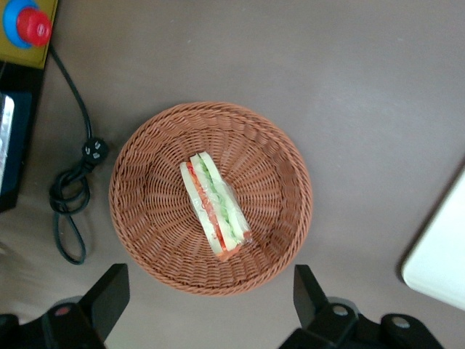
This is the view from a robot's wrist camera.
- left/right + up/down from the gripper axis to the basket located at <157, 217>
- left by 11.1 centimetres / down by 5.9 centimetres
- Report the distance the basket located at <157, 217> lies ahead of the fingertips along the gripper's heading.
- 28.7 centimetres
